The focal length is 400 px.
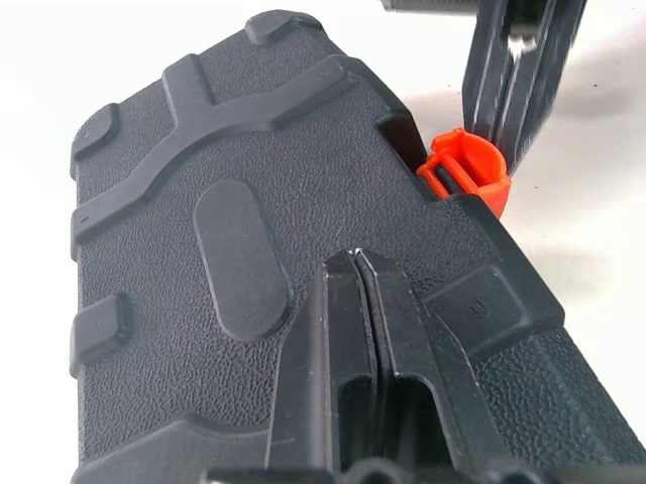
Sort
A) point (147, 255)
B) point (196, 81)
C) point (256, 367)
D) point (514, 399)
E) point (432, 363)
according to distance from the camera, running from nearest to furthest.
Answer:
1. point (432, 363)
2. point (514, 399)
3. point (256, 367)
4. point (147, 255)
5. point (196, 81)

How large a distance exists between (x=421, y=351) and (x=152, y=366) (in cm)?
8.3

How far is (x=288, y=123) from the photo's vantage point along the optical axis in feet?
0.469

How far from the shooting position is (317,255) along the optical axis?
0.113 m

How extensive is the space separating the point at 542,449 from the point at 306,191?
0.088m

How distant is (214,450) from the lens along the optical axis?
0.309ft

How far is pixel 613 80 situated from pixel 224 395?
0.200 m

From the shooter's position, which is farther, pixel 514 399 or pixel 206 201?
pixel 206 201

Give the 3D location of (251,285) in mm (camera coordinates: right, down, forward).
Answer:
(-20, 12, 115)

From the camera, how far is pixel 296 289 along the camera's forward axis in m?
0.109

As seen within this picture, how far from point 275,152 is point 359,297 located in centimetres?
7.9

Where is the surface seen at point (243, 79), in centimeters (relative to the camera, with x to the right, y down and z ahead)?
(-3.3, -6.9, 16.7)

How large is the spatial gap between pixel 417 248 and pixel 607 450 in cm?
5.7

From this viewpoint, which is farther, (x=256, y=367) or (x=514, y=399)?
(x=256, y=367)

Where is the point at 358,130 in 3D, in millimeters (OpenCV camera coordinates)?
(12, -37, 131)

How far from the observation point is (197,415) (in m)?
0.101

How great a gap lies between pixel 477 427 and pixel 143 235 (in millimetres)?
123

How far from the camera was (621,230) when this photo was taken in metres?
0.141

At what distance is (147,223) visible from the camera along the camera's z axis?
0.142 meters

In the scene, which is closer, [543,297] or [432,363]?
[432,363]

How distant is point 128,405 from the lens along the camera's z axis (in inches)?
4.32

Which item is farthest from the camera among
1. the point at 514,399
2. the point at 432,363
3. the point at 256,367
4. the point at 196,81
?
the point at 196,81

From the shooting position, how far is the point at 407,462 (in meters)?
0.062
